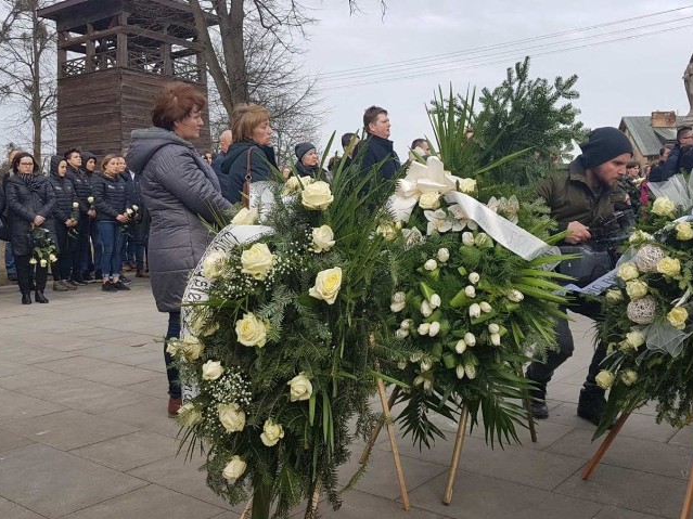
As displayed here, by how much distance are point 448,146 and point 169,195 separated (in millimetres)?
1911

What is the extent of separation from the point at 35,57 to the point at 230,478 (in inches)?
1277

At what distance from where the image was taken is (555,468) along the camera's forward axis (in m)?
4.00

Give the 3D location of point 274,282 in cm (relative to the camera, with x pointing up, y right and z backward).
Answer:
(-8, -25, -269)

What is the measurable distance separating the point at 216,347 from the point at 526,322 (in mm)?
1465

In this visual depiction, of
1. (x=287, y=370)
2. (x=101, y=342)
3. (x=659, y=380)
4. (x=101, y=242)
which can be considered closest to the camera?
(x=287, y=370)

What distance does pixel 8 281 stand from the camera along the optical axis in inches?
523

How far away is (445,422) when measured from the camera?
4883 mm

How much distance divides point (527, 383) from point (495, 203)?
85 centimetres

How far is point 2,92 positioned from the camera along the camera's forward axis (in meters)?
30.8

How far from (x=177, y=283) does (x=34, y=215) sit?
22.2 feet

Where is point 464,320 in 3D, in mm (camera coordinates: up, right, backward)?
(-270, 525, -3362)

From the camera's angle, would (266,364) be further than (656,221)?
No

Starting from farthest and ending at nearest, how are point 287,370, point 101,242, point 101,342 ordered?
point 101,242, point 101,342, point 287,370

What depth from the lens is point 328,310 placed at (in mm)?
2724

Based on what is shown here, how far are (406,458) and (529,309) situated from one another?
130 cm

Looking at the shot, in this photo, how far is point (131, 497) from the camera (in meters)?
3.67

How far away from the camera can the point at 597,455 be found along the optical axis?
3.76 meters

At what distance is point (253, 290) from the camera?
2666mm

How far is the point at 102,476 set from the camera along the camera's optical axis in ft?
13.0

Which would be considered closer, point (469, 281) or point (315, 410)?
point (315, 410)

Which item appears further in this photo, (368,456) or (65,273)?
(65,273)

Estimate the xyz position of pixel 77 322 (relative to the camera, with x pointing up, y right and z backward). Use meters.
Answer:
(-0.74, -3.17, -9.08)
